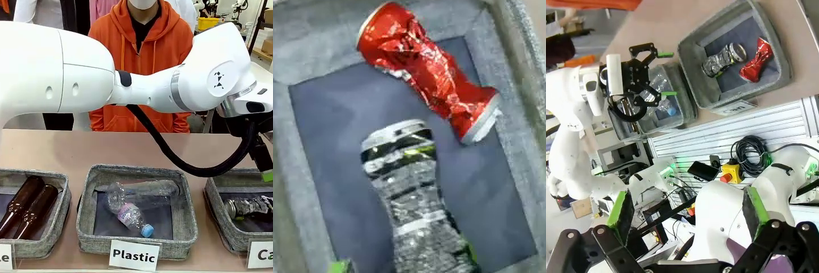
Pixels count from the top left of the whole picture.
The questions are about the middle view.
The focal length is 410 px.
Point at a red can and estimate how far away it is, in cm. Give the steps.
Location: (426, 69)
Endpoints: (367, 19), (493, 123)
Size in the image = sqrt((493 - 367)**2 + (123 - 19)**2) = 163 px
Physical size ~ 12.7 cm
Distance from the camera = focal length * physical size / size in the image = 410 * 12.7 / 163 = 31.9 cm
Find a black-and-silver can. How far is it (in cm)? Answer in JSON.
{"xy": [416, 209], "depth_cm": 29.0}
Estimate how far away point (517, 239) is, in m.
0.336
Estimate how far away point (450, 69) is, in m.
0.304
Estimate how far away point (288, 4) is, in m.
0.277
